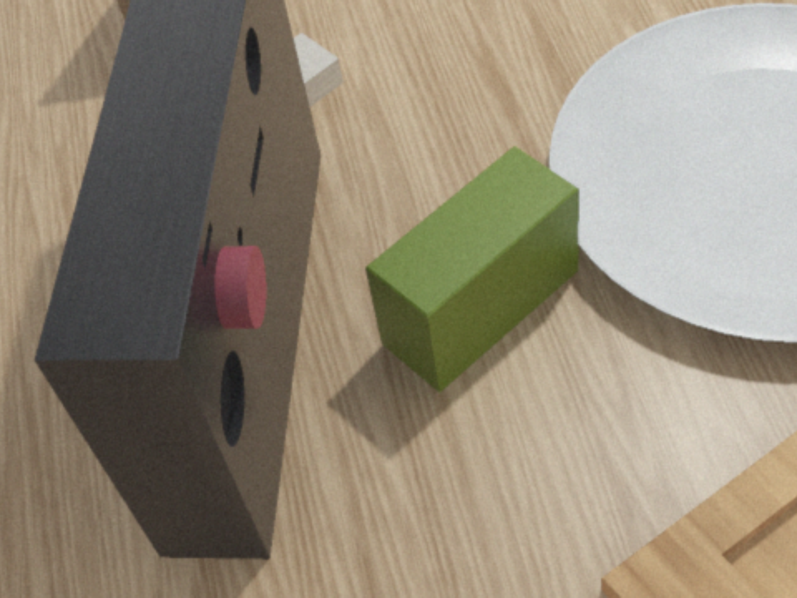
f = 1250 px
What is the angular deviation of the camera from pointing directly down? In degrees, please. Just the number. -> 36
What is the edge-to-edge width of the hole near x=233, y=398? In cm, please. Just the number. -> 3.2
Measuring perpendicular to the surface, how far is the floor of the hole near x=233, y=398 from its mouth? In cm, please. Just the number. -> 0.5
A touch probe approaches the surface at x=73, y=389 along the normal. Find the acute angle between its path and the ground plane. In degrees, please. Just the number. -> 0
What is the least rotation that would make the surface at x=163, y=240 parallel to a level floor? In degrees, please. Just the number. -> 0
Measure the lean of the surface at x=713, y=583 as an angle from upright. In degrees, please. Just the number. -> 90
